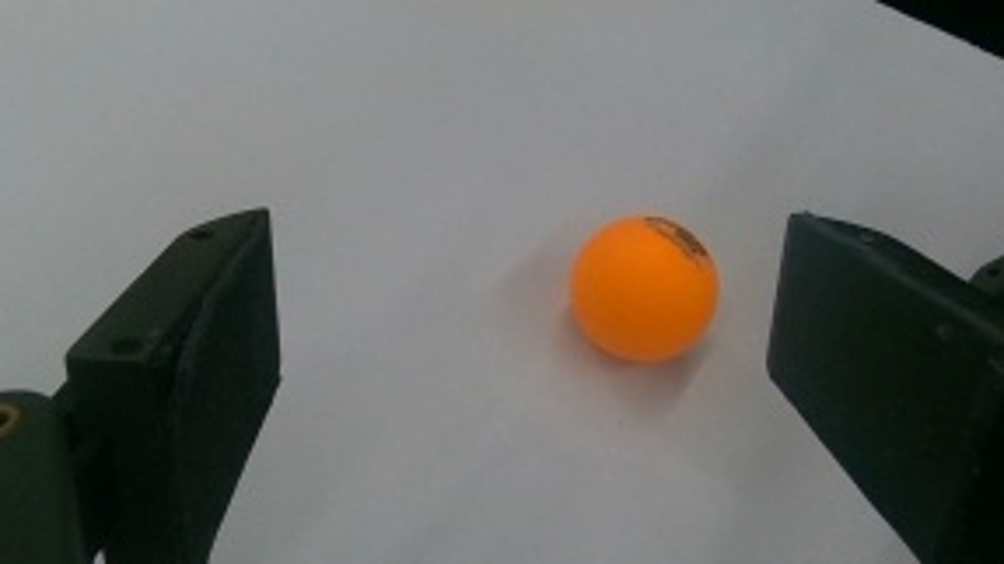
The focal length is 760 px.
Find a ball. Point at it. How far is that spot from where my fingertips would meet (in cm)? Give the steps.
Where the fingertips would meet: pixel (515, 265), depth: about 11.2 cm
Ball: pixel (645, 292), depth: about 19.4 cm
Forward = object depth - fingertip depth = 19.4 - 11.2 = 8.2 cm
Right of the fingertips: about 4.1 cm
Down from the fingertips: about 0.8 cm
Straight-line distance = sqrt(forward^2 + right^2 + down^2) = sqrt(8.2^2 + 4.1^2 + 0.8^2) = 9.2 cm
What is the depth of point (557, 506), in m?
0.192
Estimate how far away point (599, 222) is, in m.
0.253
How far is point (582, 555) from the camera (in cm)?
18.6
